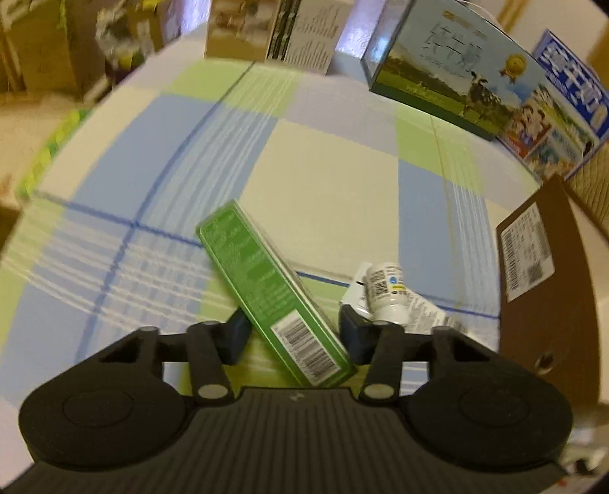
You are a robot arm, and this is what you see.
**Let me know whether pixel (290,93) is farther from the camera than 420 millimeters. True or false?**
False

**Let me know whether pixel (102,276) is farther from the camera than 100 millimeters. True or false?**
True

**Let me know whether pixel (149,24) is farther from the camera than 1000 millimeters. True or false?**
False

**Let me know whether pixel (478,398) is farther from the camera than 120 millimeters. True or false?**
False

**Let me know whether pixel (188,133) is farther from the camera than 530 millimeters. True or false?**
False

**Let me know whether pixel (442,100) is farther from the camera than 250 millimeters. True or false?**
True

